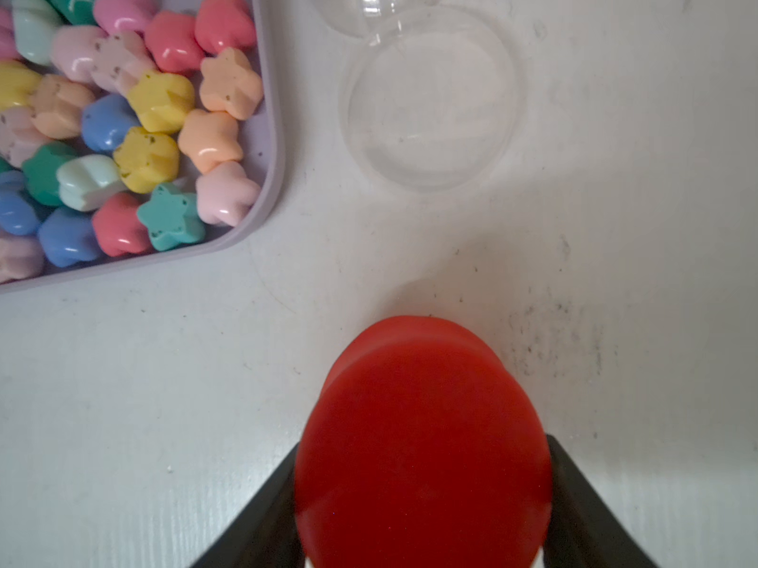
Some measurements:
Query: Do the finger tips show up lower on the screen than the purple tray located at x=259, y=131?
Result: yes
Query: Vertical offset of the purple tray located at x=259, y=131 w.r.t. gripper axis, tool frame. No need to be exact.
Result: 8 centimetres up
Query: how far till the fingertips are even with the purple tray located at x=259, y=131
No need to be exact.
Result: 8 centimetres
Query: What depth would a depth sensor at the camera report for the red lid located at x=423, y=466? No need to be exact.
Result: 7 centimetres
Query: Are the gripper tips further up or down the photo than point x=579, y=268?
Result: down
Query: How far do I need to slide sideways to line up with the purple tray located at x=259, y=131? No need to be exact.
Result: 7 centimetres to the left
